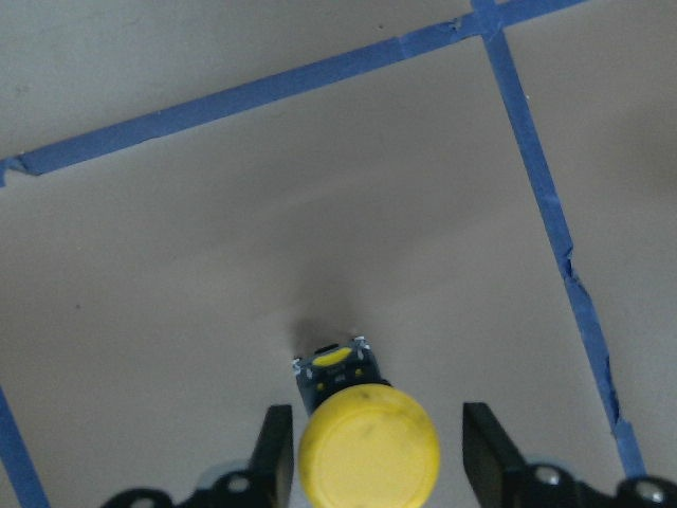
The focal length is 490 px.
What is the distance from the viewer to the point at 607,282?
21.8cm

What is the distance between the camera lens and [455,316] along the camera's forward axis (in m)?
0.211

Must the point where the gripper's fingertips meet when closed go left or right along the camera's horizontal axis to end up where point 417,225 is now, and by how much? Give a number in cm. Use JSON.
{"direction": "right", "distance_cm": 2.1}

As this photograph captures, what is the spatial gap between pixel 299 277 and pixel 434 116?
8.8cm

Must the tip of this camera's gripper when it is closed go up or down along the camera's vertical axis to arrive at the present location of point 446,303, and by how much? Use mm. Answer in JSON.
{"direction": "up", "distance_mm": 37}

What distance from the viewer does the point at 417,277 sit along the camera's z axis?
20.8cm

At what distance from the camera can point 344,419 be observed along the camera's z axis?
12.9 cm

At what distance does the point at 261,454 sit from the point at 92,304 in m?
0.109

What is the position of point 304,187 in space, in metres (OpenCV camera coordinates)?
(-0.015, -0.027, 0.202)

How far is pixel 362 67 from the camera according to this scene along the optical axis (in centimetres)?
20.4

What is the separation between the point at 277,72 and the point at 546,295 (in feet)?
0.487

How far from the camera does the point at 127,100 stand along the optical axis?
194 millimetres

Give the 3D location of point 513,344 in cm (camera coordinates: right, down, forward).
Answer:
(7.5, 3.9, 21.4)

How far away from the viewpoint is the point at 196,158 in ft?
0.648

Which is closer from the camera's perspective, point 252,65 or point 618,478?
point 252,65

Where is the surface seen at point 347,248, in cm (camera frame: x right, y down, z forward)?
(0.3, -0.2, 20.5)

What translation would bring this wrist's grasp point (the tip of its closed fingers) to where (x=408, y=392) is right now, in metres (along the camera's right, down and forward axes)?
(0.017, 0.001, 0.049)

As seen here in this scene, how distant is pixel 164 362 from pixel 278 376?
0.046 m

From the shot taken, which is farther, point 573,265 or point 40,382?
point 573,265

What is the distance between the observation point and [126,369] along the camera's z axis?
19.6 centimetres

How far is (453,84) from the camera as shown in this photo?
208 millimetres

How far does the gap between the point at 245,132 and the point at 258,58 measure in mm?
30

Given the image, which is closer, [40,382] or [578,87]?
[40,382]

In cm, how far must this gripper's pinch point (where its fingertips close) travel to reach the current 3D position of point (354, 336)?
5.2

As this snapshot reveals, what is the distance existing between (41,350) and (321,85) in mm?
153
